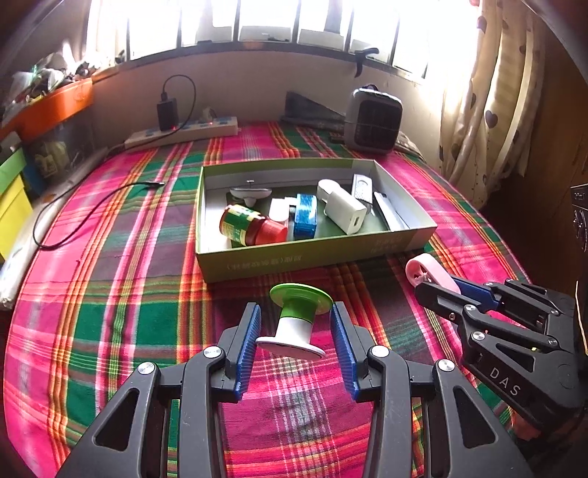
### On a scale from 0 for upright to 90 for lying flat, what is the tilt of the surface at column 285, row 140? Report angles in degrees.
about 90°

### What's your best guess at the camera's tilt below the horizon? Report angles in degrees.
about 44°

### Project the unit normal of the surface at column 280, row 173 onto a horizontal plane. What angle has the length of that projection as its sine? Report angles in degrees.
about 79°

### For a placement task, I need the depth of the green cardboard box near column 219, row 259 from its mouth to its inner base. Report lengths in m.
about 0.034 meters

